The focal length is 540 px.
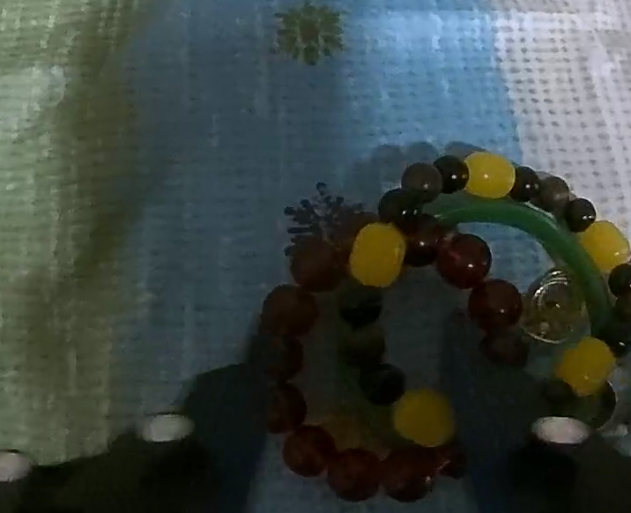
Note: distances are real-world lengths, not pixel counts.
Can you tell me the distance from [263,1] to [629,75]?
123 millimetres

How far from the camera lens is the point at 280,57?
0.496 ft

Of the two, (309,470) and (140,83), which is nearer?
(309,470)

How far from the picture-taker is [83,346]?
13.6 cm

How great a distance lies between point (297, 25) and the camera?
0.15 meters

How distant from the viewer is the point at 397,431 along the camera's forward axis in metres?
0.12

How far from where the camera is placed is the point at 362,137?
148 millimetres

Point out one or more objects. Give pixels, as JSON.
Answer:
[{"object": "yellow-and-dark bead bracelet", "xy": [487, 175]}, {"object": "dark red bead bracelet", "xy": [303, 373]}, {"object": "green bangle", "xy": [563, 247]}]

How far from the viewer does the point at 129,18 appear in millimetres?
155

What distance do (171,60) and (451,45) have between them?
0.09m

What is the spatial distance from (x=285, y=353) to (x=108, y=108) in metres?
0.09

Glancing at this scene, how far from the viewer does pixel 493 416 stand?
0.300 ft

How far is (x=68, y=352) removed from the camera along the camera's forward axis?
0.14 metres

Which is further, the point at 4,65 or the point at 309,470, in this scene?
the point at 4,65

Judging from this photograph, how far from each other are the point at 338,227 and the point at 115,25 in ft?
0.32

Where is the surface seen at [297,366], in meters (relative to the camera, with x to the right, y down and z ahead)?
(-0.005, 0.027, 0.132)

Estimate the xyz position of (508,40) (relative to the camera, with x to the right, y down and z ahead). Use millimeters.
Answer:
(60, -67, 152)
